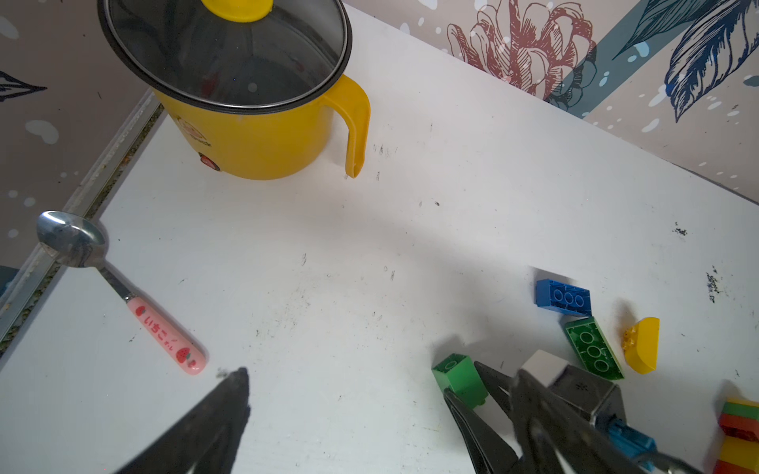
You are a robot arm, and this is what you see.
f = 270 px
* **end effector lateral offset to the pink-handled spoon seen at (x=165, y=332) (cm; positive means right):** -17.9
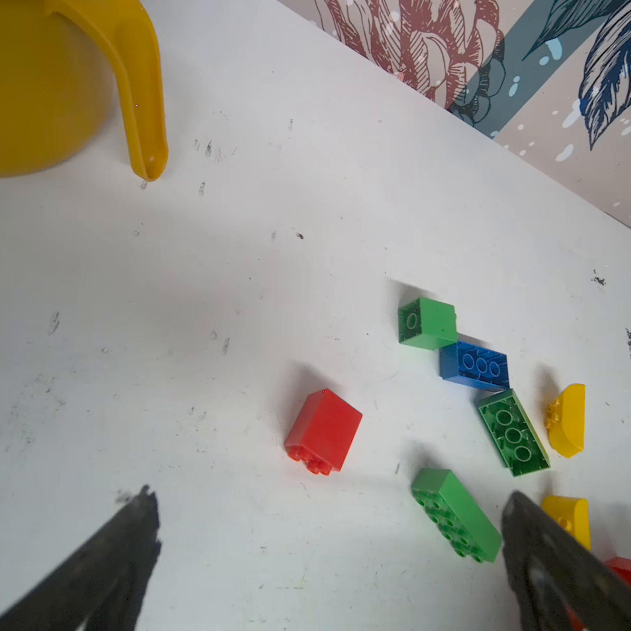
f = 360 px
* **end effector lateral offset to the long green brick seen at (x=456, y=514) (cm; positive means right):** 9.1
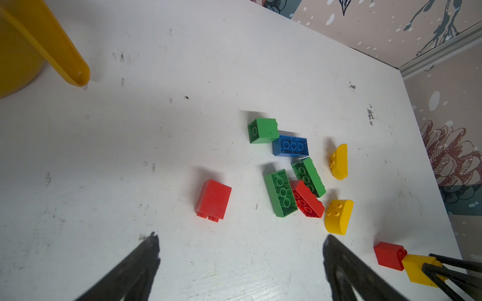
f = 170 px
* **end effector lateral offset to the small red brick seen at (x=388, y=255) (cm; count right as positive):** 28.8
